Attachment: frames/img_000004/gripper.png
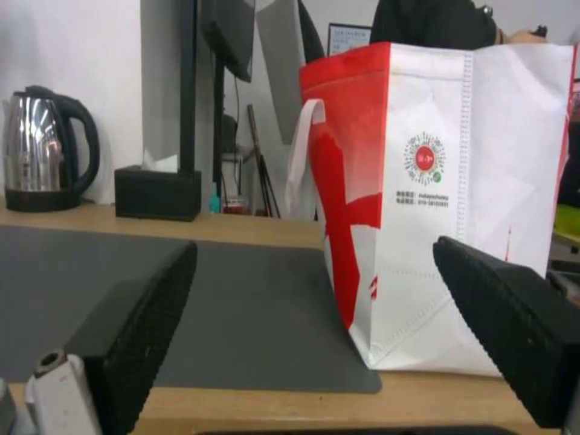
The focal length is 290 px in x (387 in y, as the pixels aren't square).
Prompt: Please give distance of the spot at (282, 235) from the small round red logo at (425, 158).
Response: 19.1 inches

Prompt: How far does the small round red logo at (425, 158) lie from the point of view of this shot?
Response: 12.9 inches

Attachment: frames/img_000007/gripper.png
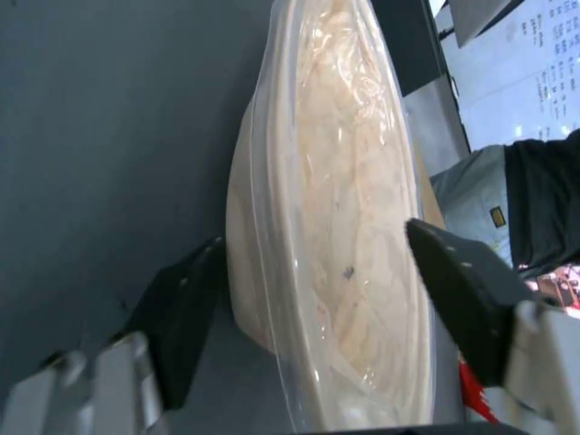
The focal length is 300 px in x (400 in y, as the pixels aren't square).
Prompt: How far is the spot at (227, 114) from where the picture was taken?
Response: 6.1 inches

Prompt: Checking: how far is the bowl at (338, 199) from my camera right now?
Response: 7.0 inches

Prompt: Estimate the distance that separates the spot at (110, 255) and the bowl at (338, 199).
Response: 4.8 inches

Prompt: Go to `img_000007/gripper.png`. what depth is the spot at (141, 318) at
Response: 3.4 inches

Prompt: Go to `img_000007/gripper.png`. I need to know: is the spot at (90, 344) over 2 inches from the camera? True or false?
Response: True

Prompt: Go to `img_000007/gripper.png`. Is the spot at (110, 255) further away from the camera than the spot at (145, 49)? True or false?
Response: False

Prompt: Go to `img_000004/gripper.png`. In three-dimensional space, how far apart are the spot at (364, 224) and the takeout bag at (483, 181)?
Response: 5.2 inches

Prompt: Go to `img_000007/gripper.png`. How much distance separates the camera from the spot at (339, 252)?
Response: 6.6 inches

